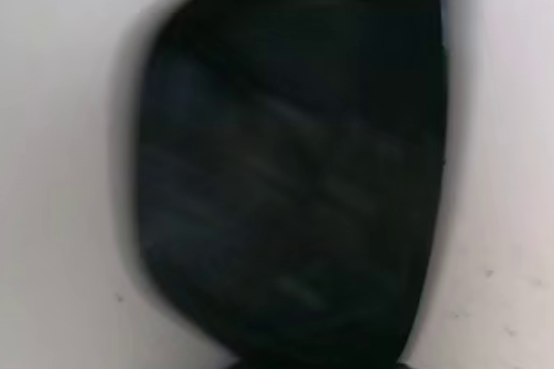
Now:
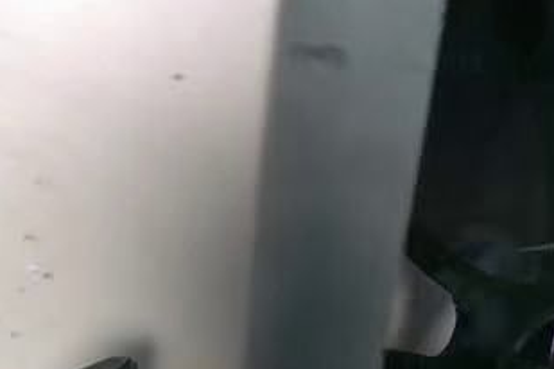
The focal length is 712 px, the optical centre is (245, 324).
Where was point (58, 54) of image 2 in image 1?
out of view
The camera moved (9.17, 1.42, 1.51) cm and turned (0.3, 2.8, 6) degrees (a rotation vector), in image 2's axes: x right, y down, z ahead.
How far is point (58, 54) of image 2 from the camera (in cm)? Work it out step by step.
Same point in image 1: out of view, so can't triangulate
Estimated depth ≈ 11.5 cm
